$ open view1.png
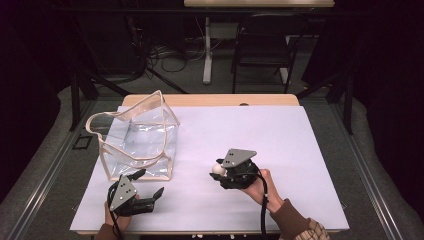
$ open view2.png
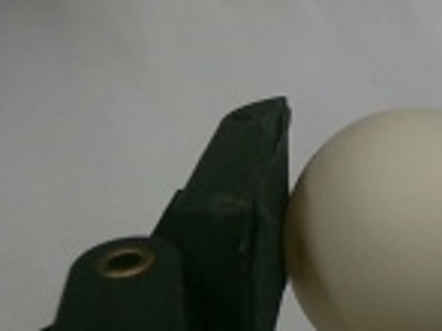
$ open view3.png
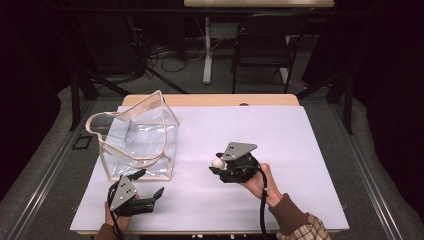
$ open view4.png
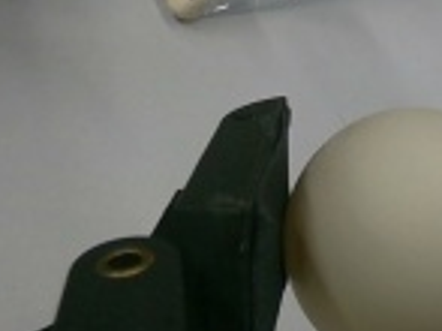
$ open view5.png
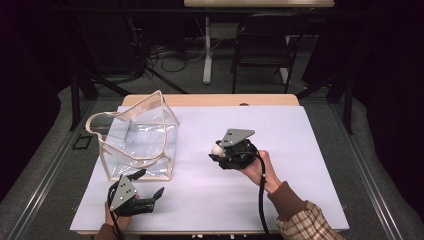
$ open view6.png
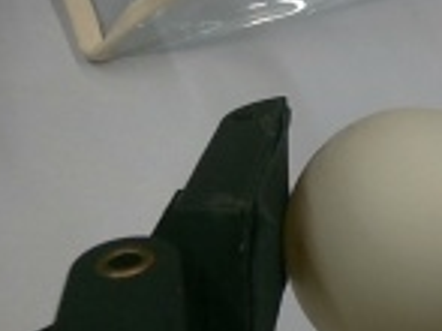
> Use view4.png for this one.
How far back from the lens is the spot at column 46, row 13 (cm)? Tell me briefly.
The depth is 28.0 cm.
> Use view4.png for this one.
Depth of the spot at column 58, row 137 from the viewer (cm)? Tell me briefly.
25.0 cm from the camera.
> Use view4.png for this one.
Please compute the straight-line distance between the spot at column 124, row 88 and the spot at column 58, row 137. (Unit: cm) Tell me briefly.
Just about 3.0 cm.
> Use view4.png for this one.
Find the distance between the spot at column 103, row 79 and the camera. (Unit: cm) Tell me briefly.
The depth is 26.3 cm.
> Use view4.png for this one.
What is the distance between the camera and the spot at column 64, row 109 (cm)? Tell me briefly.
About 25.6 cm.
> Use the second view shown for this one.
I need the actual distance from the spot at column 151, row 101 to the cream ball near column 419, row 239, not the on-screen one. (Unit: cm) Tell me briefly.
That's roughly 18.1 cm.
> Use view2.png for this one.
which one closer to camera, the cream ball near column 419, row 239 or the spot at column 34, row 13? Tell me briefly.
The cream ball near column 419, row 239 is the nearer one.
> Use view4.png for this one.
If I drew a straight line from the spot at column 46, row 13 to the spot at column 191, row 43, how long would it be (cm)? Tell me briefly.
Somewhere around 5.9 cm.
